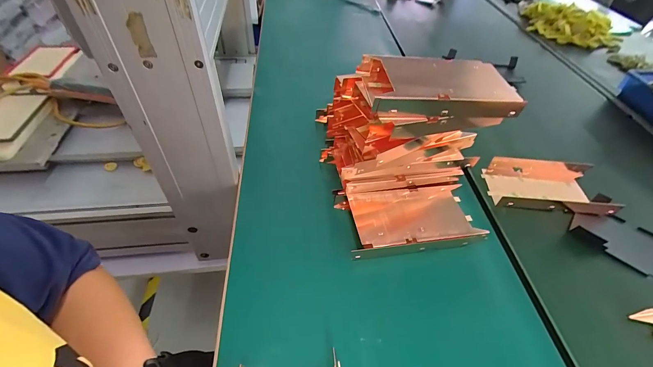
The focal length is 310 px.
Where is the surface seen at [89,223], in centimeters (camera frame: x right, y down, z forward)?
(-37.4, 6.3, 48.8)

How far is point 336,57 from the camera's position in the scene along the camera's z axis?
1.126 m

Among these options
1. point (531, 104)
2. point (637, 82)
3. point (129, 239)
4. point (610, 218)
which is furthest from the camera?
point (531, 104)

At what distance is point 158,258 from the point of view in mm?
581

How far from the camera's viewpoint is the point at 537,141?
100.5 centimetres

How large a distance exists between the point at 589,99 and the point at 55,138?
1246 millimetres

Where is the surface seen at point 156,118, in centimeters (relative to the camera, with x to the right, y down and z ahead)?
(-19.0, -7.3, 34.7)

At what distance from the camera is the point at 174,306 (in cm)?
105.7

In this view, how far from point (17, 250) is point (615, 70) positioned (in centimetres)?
108.1

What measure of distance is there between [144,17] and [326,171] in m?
0.304

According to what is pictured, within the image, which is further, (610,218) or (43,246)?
(610,218)

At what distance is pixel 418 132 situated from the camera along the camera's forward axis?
1.157ft

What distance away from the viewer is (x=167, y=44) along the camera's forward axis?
0.957 feet

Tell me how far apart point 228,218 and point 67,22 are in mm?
292

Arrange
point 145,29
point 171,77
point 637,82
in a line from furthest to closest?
point 637,82 > point 171,77 > point 145,29

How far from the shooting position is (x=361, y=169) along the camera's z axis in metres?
0.370

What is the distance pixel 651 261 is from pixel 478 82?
34.1 cm

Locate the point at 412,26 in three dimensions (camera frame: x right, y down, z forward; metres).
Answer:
(0.273, -0.496, 0.977)

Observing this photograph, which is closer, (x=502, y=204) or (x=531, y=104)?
(x=502, y=204)

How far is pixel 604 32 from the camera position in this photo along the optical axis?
0.805m

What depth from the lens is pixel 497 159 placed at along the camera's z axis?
50.2 centimetres

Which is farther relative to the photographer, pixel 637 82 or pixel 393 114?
pixel 637 82

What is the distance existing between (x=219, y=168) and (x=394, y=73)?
25.0cm
